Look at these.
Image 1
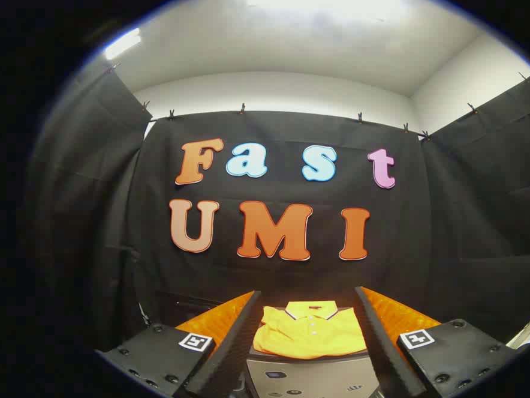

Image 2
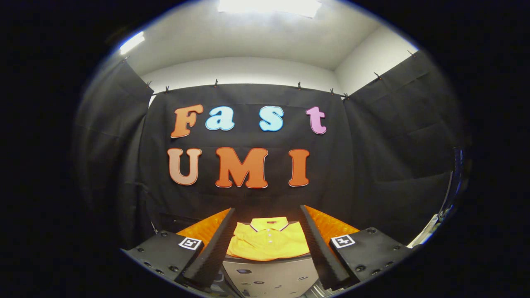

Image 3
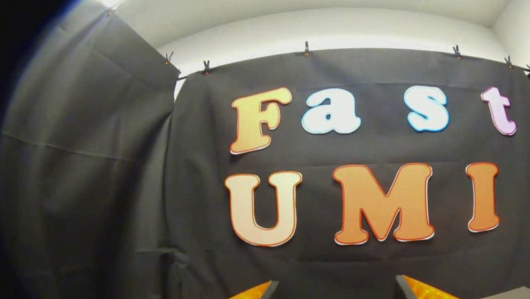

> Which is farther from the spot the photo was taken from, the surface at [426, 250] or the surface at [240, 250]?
The surface at [240, 250] is further away.
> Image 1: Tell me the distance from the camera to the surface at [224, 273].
Around 93.8 centimeters.
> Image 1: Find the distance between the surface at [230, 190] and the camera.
105.5 centimeters.
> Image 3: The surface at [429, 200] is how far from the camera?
Close to 65.9 centimeters.
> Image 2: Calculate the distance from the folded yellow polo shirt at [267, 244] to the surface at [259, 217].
About 56.8 centimeters apart.
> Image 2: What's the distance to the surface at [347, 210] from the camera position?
Looks like 93.0 centimeters.
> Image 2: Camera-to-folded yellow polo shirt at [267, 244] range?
The camera is 34.6 centimeters from the folded yellow polo shirt at [267, 244].
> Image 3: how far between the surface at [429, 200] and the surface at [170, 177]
roughly 107.4 centimeters
